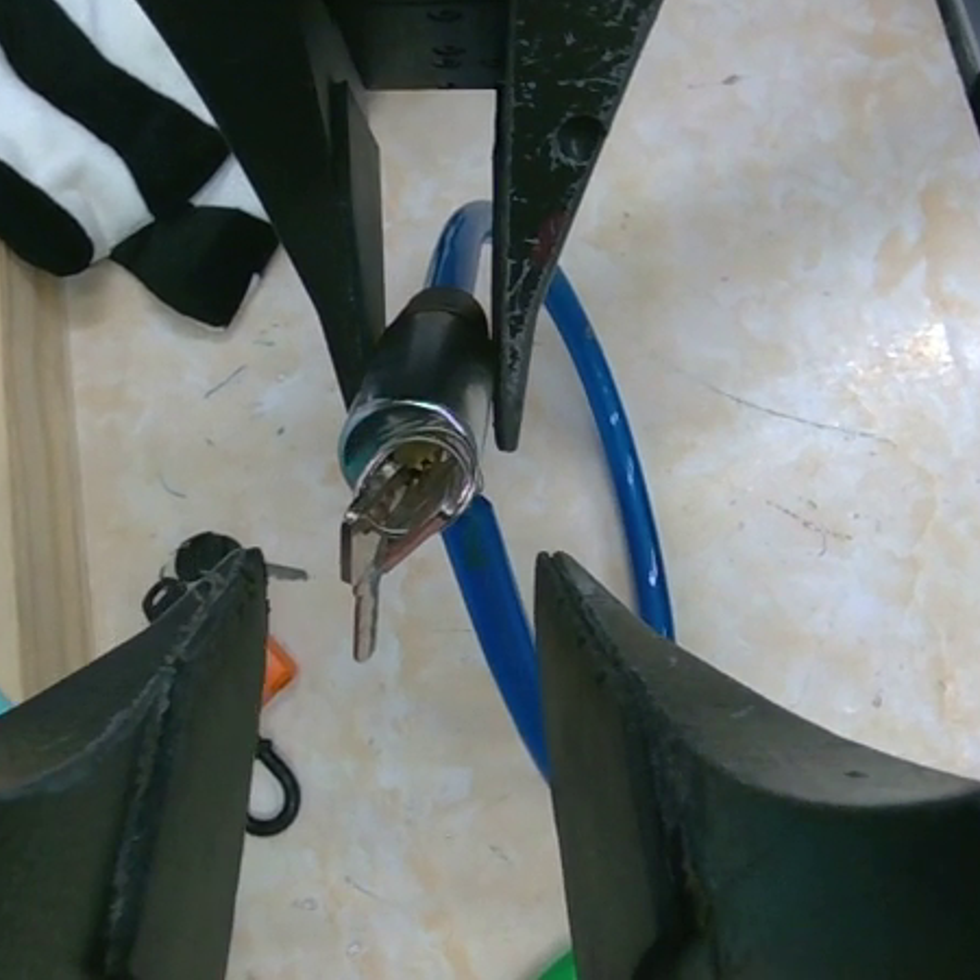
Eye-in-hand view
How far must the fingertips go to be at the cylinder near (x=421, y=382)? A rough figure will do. Close to 3cm.
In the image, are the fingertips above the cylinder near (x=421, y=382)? No.
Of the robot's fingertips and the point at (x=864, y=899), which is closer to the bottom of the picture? The point at (x=864, y=899) is closer to the bottom edge than the robot's fingertips.
